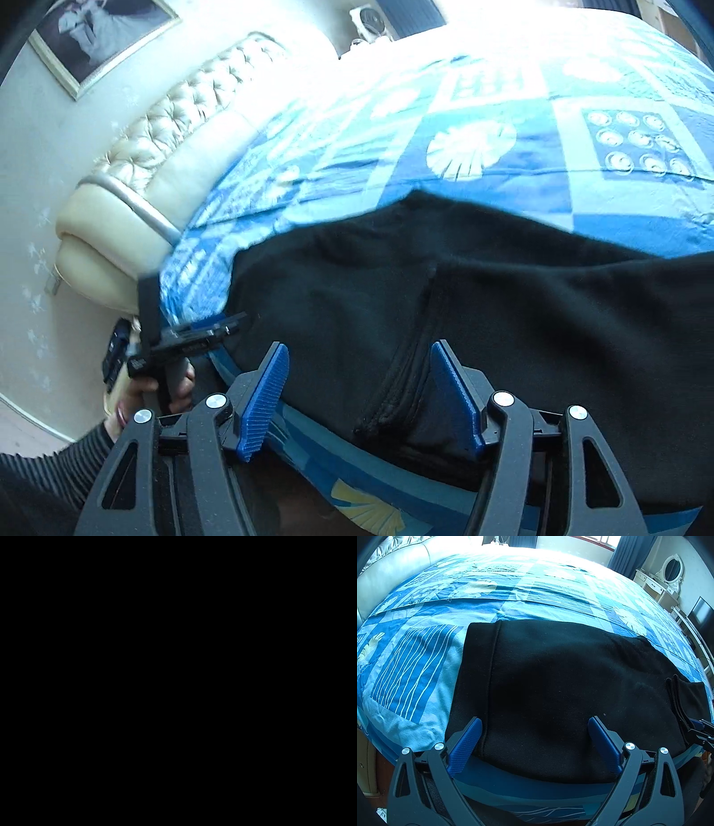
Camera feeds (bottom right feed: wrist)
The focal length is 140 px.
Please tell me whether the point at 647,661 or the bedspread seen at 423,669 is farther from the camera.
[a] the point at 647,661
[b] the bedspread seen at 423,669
[a] the point at 647,661

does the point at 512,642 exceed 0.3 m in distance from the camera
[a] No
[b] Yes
[a] No

